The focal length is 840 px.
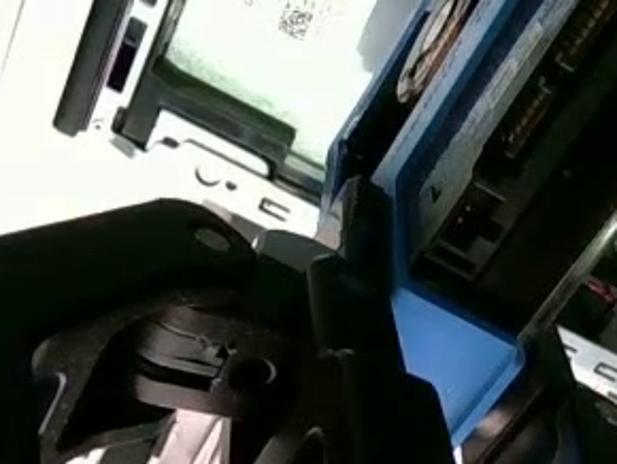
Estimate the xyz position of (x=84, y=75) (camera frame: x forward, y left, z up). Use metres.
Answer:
(0.300, 0.076, 0.052)

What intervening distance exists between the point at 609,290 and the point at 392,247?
0.216m

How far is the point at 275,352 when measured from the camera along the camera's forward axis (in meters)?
0.110

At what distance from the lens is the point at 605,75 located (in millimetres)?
125

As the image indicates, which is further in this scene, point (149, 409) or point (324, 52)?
point (324, 52)

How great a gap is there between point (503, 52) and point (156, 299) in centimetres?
7.5

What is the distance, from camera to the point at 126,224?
0.106m

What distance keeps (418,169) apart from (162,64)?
173 millimetres

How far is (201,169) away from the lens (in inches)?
12.20

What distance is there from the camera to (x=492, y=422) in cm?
13.4

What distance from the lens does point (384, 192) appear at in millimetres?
159

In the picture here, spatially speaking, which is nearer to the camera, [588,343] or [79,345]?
[79,345]

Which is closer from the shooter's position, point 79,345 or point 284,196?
point 79,345

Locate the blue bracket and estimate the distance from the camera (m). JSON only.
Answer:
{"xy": [541, 32], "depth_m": 0.131}

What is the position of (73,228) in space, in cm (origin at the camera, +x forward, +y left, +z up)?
(10.1, 2.7, 0.0)

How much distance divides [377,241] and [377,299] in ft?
0.080

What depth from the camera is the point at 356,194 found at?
0.154 m

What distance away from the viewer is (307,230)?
0.314 m
